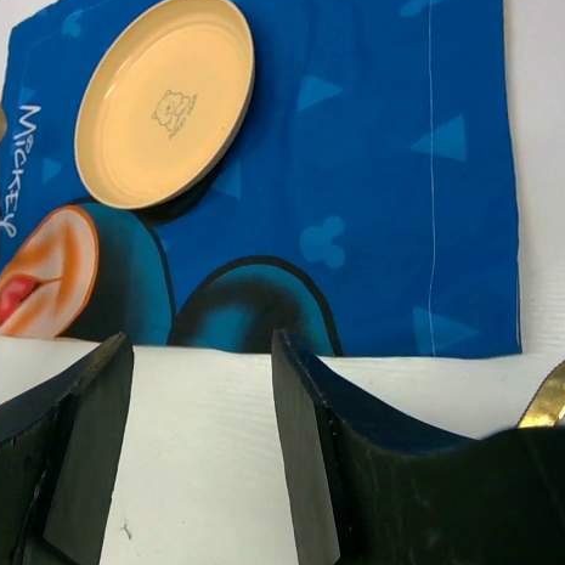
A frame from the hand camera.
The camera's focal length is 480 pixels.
How far to the side of the end effector does the blue cloth at (360, 201) lie? [centimeters] Leave out the unit. Use signs: + is right.
9.8
how far till the fingertips are even with the knife at (554, 395)
[centimeters] Leave out the unit.
2.4
How far must I translate sideways so my jaws align with the knife at (554, 395)? [centimeters] Leave out the unit. Count right as positive.
17.1
I need the distance between the fingertips and the round yellow plate at (169, 91). [centimeters] Leave out the unit.
34.4
How far forward must the end effector still travel before its fingertips draw even with the blue cloth at (360, 201)? [centimeters] Leave out the unit.
15.7
